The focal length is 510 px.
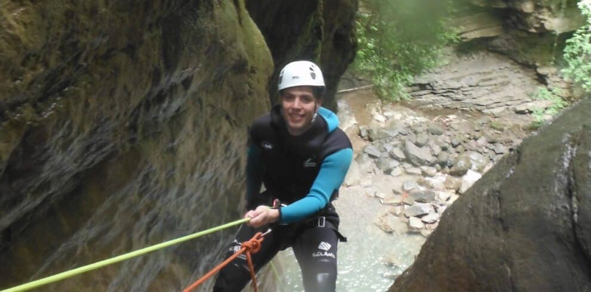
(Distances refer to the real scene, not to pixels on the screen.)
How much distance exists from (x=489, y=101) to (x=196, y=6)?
467 inches

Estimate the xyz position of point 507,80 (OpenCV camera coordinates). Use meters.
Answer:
(5.68, -1.76, 13.58)

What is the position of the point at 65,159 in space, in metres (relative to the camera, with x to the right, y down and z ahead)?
(-1.00, 0.06, 2.20)

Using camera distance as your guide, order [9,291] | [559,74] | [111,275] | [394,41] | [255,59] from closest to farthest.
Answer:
[9,291]
[111,275]
[255,59]
[394,41]
[559,74]

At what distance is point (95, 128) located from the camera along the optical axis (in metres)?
2.33

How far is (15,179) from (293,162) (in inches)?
47.6

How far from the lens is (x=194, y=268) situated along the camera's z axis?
4.03m

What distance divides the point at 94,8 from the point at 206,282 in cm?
286

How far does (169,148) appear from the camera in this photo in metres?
3.23

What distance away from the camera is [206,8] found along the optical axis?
298 centimetres

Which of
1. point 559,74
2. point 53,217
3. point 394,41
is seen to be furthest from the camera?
point 559,74

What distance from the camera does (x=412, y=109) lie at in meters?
13.0

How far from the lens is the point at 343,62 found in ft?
26.0

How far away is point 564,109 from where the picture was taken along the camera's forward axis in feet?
7.39

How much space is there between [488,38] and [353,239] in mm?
8034

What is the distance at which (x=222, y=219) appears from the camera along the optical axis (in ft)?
14.0

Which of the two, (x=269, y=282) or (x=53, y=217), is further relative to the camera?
(x=269, y=282)

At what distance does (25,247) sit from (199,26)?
4.80 feet

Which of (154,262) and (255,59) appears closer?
(154,262)

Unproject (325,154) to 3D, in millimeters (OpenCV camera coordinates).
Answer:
(139, 41, 2396)

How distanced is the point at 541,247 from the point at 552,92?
1196 cm

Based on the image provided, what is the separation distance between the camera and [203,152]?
3.61 metres

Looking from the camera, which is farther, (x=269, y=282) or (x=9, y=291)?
(x=269, y=282)
